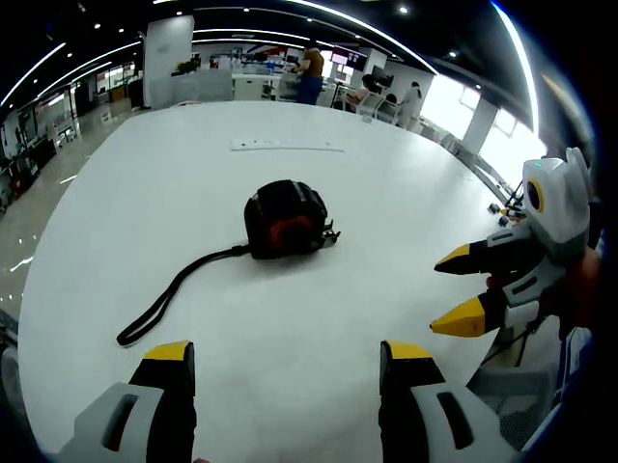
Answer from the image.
Is point (200, 274) nearer the camera than point (153, 342) is? (Y/N)
N

Nearer to camera: point (154, 269), or point (418, 144)?
point (154, 269)

Distance, point (200, 274) to point (154, 269), in cm? Roughly is fine.
6

How much distance separates the camera from point (303, 217), in cm? Roughly is fine.
20

What's the range from the camera to point (238, 277), in cm? Roughly is fine.
22

